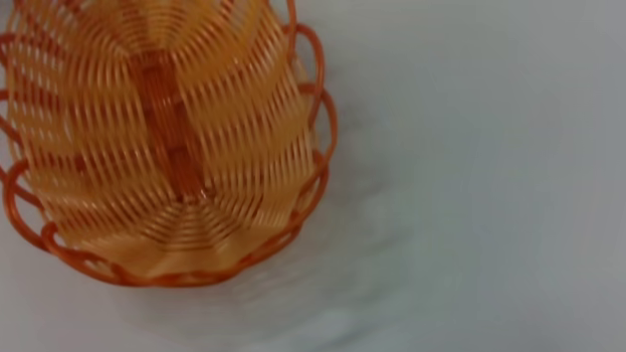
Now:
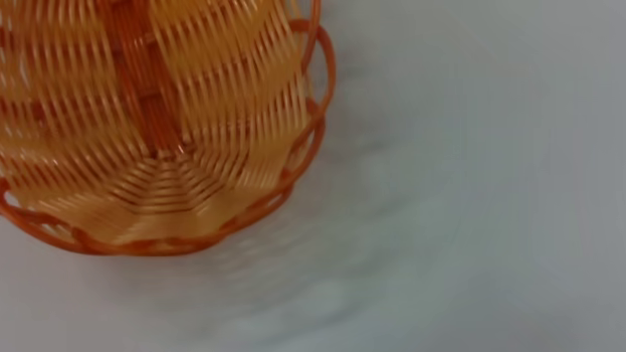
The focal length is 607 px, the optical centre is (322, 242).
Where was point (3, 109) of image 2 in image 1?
[51, 162]
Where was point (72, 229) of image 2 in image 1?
[111, 265]
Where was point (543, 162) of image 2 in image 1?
[527, 202]
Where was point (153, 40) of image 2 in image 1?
[179, 100]
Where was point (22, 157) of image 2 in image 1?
[67, 203]
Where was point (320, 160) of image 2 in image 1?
[326, 202]
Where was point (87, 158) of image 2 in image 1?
[122, 203]
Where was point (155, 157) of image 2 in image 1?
[181, 201]
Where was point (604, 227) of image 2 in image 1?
[584, 260]
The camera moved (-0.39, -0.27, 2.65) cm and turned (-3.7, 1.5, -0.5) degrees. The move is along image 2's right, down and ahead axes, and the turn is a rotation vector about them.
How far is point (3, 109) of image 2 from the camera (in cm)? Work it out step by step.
Match in image 1: (51, 162)
Lens distortion: small
Without the rotation = (51, 162) rotated by (3.7, -1.5, 0.5) degrees = (30, 118)
Parallax in x = 30 - 3 = 27 px
Pixels from centre = 30 - 322 = -292 px
Depth = (focal length * move right - pixels from centre * move ahead) / parallax = (607 * (-0.39) - (-292) * 2.65) / 27 = (-236.73 - (-773.8)) / 27 = 537.07 / 27 = 19.9 cm
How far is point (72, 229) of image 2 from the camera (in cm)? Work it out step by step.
Match in image 1: (111, 265)
Lens distortion: small
Without the rotation = (111, 265) rotated by (3.7, -1.5, 0.5) degrees = (93, 224)
Parallax in x = 93 - 72 = 21 px
Pixels from centre = 93 - 322 = -229 px
Depth = (focal length * move right - pixels from centre * move ahead) / parallax = (607 * (-0.39) - (-229) * 2.65) / 21 = (-236.73 - (-606.85)) / 21 = 370.12 / 21 = 17.6 cm
